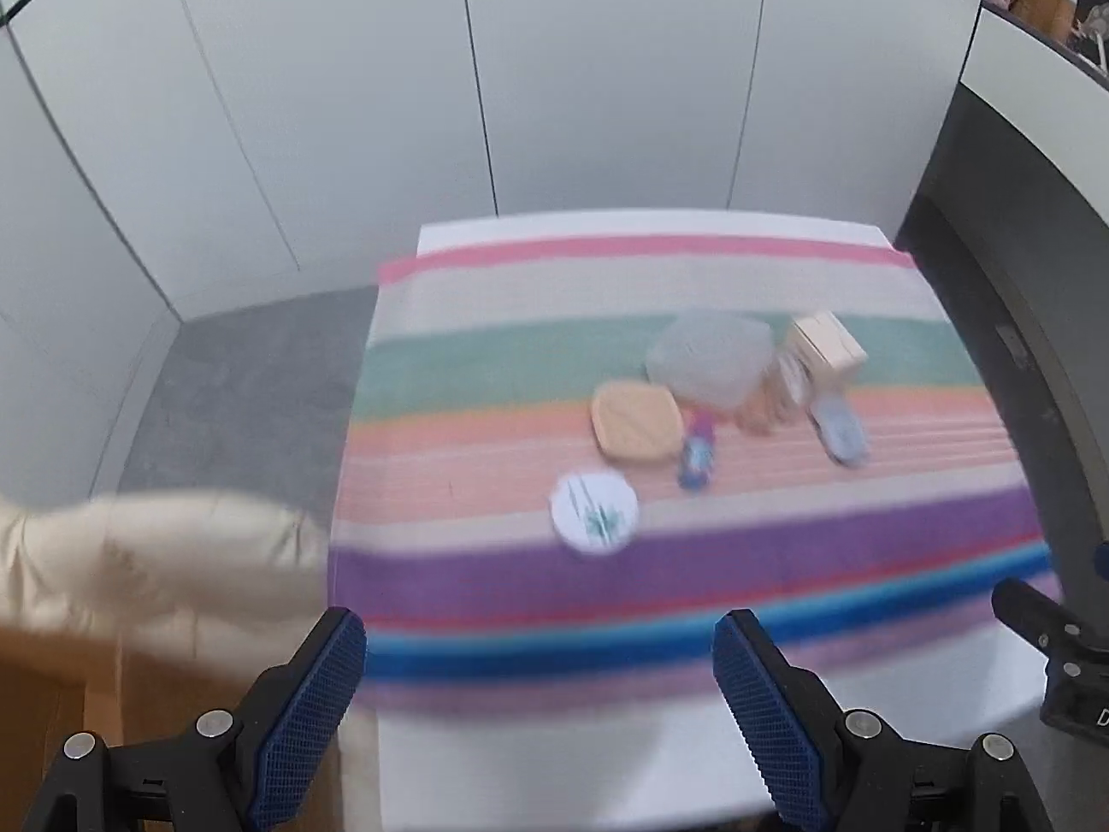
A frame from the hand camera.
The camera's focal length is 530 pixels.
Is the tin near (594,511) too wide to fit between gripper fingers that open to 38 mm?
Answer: Yes.
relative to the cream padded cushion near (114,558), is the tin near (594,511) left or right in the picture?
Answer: Right.
